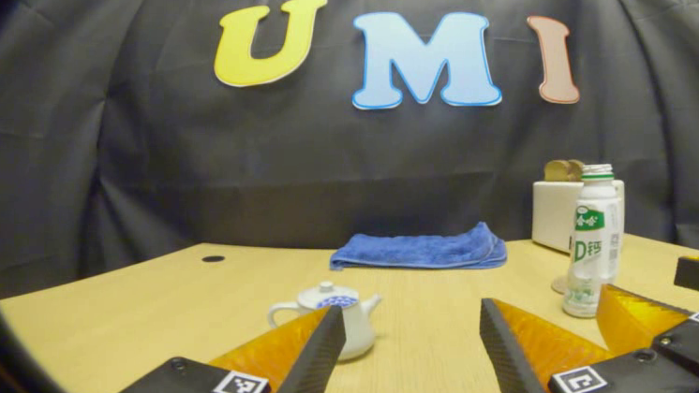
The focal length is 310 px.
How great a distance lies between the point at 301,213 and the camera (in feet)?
2.032

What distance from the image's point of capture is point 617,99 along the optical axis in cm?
47.8

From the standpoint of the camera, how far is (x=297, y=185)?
61.5 cm

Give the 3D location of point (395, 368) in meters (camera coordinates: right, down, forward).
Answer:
(0.039, 0.208, 0.267)

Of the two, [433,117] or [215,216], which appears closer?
[433,117]

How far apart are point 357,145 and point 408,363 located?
1.493 feet

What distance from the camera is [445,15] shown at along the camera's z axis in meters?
0.555

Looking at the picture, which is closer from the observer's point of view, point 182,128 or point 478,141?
point 478,141

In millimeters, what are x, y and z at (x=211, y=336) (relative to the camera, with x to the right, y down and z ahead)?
(-206, 226, 353)

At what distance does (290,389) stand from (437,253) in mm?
525

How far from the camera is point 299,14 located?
0.605 m

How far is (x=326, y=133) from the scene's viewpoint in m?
0.600

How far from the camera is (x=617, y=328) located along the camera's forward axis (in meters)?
0.074

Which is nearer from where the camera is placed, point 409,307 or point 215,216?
point 409,307

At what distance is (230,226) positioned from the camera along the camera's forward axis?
25.58 inches

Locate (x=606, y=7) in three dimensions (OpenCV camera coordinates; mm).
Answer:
(736, -644, 456)

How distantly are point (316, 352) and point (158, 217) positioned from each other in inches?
29.93

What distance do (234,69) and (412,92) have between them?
1.405 feet

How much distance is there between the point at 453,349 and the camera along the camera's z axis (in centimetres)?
28.4

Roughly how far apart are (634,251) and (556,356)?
591 mm

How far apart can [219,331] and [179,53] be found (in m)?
0.773
